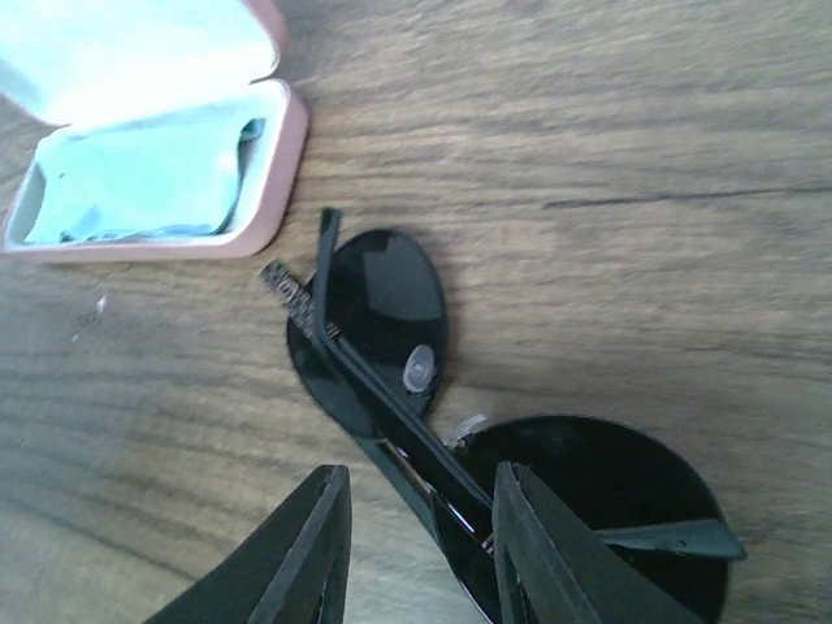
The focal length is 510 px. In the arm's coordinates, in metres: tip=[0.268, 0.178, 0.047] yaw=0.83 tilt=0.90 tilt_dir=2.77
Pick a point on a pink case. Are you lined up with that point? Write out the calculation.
Pink case: pixel (252, 228)
Where the gripper would land if lowered vertically: (471, 499)
Offset right in the image ~ -0.072 m
Offset up in the image ~ 0.086 m
Image right, in the arm's axes = (cos(yaw), sin(yaw)) = (cos(0.83), sin(0.83)) = (0.675, 0.738)
Image up, in the arm's axes = (-sin(yaw), cos(yaw)) = (-0.738, 0.675)
Move = offset right * image right + offset up * image up = -0.072 * (0.675, 0.738) + 0.086 * (-0.738, 0.675) = (-0.112, 0.005) m
Target = tip + move = (0.268, 0.178) + (-0.112, 0.005) = (0.156, 0.183) m
Distance to move = sqrt((-0.112)**2 + 0.005**2) = 0.112 m
Lined up (within 0.02 m)? 0.112 >= 0.02, so no
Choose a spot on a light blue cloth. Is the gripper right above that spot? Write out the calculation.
Light blue cloth: pixel (146, 181)
Where the gripper would land if lowered vertically: (471, 499)
Offset right in the image ~ -0.137 m
Offset up in the image ~ 0.126 m
Image right, in the arm's axes = (cos(yaw), sin(yaw)) = (cos(0.83), sin(0.83)) = (0.675, 0.738)
Image up, in the arm's axes = (-sin(yaw), cos(yaw)) = (-0.738, 0.675)
Move = offset right * image right + offset up * image up = -0.137 * (0.675, 0.738) + 0.126 * (-0.738, 0.675) = (-0.185, -0.016) m
Target = tip + move = (0.268, 0.178) + (-0.185, -0.016) = (0.083, 0.162) m
Distance to move = sqrt((-0.185)**2 + (-0.016)**2) = 0.186 m
Lined up (within 0.02 m)? 0.186 >= 0.02, so no
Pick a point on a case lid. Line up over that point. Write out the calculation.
Case lid: pixel (96, 61)
Where the gripper would land if lowered vertically: (471, 499)
Offset right in the image ~ -0.156 m
Offset up in the image ~ 0.180 m
Image right, in the arm's axes = (cos(yaw), sin(yaw)) = (cos(0.83), sin(0.83)) = (0.675, 0.738)
Image up, in the arm's axes = (-sin(yaw), cos(yaw)) = (-0.738, 0.675)
Move = offset right * image right + offset up * image up = -0.156 * (0.675, 0.738) + 0.180 * (-0.738, 0.675) = (-0.238, 0.006) m
Target = tip + move = (0.268, 0.178) + (-0.238, 0.006) = (0.030, 0.184) m
Distance to move = sqrt((-0.238)**2 + 0.006**2) = 0.238 m
Lined up already (within 0.02 m)? 0.238 >= 0.02, so no
